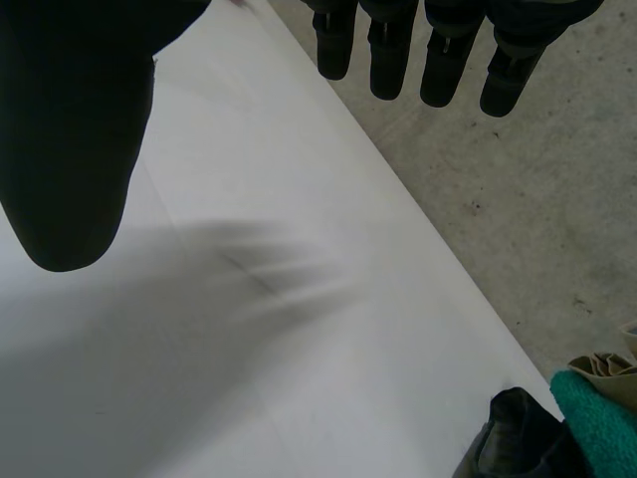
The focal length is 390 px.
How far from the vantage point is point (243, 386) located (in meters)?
0.18

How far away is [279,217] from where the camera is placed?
301mm

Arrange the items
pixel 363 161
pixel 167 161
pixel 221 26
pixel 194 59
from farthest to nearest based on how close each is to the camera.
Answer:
pixel 363 161, pixel 221 26, pixel 194 59, pixel 167 161

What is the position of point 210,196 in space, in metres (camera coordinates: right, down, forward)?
(-0.068, -0.025, 0.254)

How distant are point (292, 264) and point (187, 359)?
117 millimetres

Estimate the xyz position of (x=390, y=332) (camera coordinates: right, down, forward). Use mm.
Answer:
(61, 78, 318)

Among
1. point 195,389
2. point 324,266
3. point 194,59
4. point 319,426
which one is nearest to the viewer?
point 195,389

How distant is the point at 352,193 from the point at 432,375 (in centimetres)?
21.9

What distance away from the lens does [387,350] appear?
0.30m

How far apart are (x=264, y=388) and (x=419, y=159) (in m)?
0.58

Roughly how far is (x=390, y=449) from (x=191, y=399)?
13.2cm

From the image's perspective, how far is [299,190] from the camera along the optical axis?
35.5cm

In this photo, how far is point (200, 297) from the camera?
0.20 meters

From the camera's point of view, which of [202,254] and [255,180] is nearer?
[202,254]

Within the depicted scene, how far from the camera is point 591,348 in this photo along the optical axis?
0.57 m

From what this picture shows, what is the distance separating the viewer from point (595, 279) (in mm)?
561

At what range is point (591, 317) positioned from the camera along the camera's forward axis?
565 millimetres

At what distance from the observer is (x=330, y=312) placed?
274 mm

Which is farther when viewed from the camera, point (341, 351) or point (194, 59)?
point (194, 59)

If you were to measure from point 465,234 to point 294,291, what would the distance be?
1.572 feet

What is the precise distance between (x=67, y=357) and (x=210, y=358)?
6.0 cm

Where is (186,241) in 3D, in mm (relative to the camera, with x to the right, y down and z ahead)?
(-70, 3, 215)
